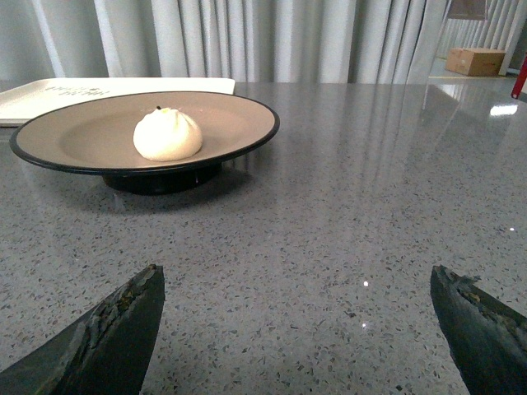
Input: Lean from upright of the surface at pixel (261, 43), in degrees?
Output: 2
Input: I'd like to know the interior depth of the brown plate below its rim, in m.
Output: 0.03
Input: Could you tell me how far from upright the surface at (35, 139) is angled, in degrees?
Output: 64
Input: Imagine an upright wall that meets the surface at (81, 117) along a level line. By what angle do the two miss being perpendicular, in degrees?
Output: 32
